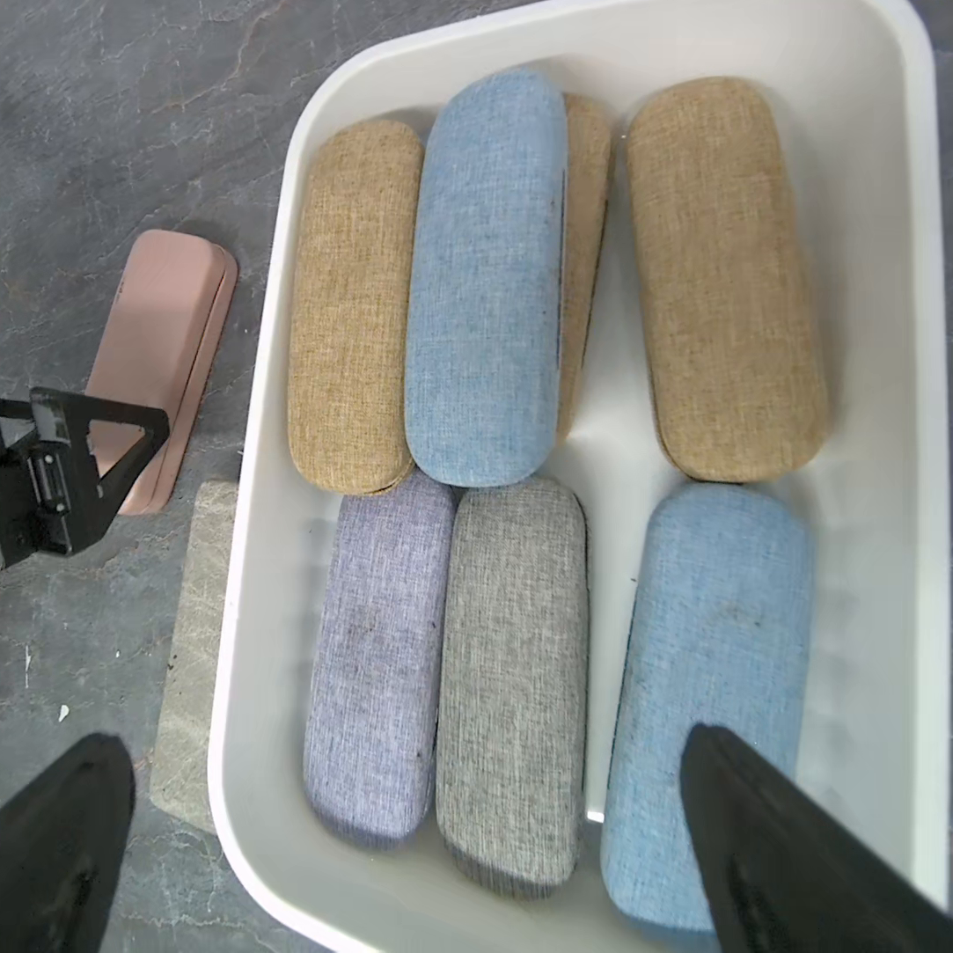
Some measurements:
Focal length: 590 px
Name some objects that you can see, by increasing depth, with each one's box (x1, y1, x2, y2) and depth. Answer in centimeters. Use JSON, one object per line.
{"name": "blue fabric glasses case", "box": [601, 484, 813, 935], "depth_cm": 21.6}
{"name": "blue fabric glasses case", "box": [404, 69, 568, 487], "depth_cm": 22.4}

